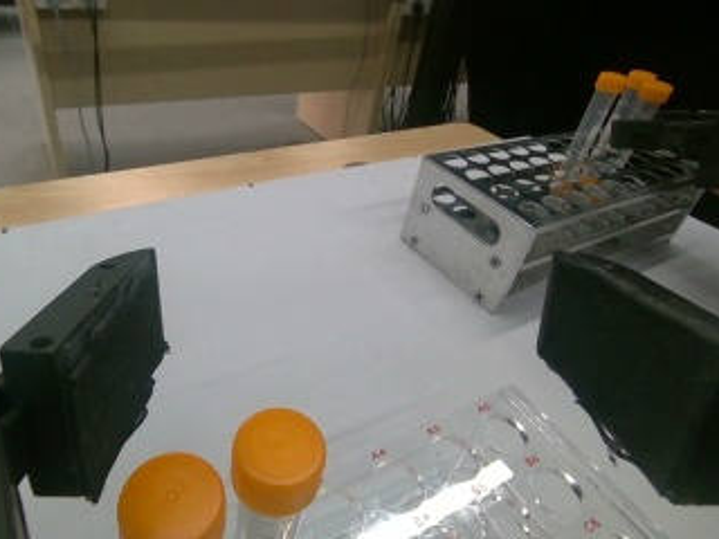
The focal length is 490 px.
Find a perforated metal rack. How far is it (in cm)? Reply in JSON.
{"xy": [490, 218], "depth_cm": 34.0}
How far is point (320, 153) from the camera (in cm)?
56.3
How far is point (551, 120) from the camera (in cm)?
128.5
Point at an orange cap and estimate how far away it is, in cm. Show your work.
Pixel: (174, 488)
Edge pixels: (122, 496), (223, 496)
Size in pixels = 223 - 122 = 101 px
Actual size ≈ 2.0 cm
Distance from the camera = focal length × actual size / size in pixels = 490 × 2.0 / 101 = 9.7 cm
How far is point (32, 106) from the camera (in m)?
2.241
